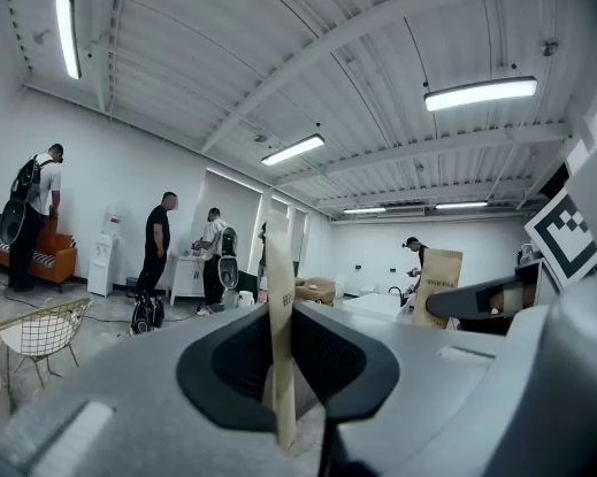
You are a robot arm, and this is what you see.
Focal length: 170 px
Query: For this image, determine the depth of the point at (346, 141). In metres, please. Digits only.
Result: 2.45
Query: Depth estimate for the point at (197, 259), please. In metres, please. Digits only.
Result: 2.56
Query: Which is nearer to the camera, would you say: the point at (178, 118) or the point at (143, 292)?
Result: point at (143, 292)
